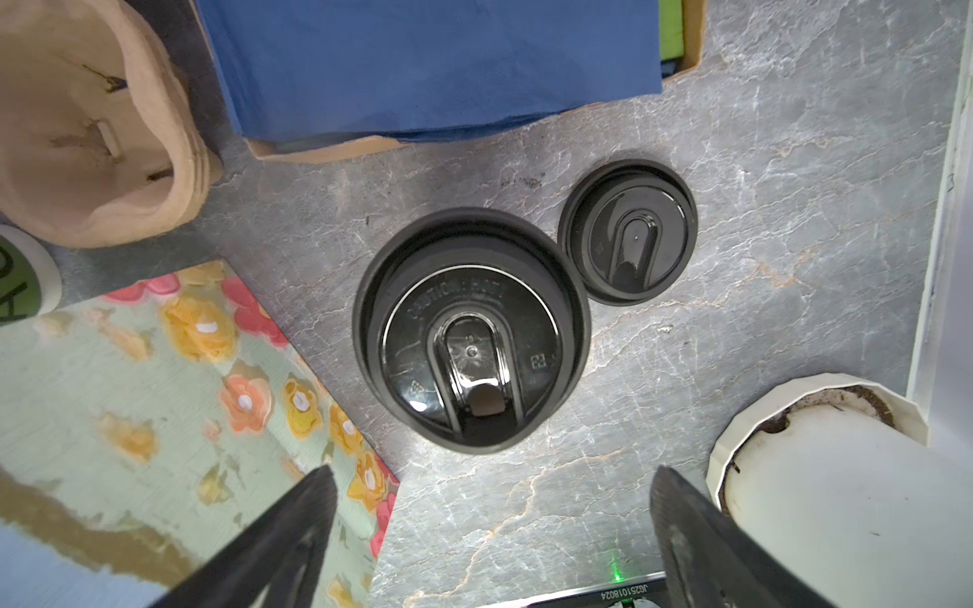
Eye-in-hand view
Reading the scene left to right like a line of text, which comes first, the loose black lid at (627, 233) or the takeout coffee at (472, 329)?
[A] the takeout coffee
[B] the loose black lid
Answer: [A]
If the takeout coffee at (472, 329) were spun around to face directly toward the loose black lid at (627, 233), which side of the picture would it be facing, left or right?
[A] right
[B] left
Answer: [A]
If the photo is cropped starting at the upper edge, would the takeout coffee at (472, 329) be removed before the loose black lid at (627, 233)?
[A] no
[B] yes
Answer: [A]
